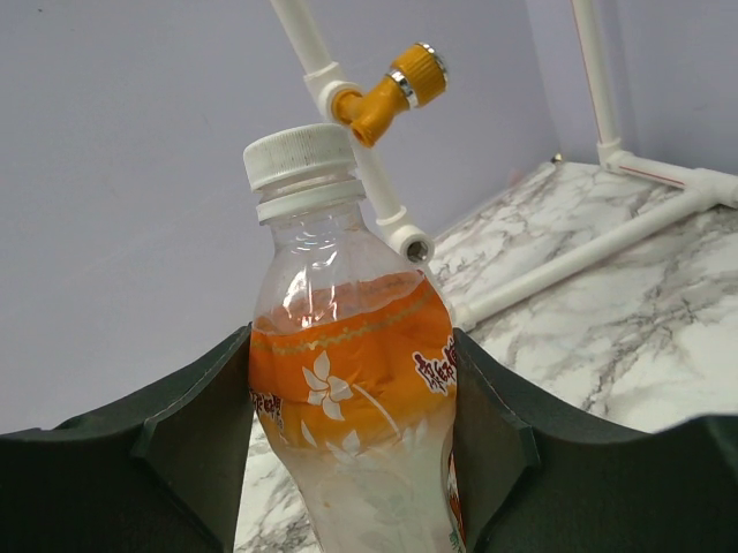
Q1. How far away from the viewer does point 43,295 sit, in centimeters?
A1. about 55.8 centimeters

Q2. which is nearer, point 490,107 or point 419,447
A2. point 419,447

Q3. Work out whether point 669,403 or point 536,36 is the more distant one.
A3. point 536,36

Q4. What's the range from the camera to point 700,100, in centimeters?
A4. about 59.1 centimeters

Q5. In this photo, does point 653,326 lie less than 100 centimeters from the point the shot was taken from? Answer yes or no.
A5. yes

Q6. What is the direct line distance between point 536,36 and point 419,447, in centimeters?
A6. about 82.4 centimeters

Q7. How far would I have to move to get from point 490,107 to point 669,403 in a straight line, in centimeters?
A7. about 55.9 centimeters

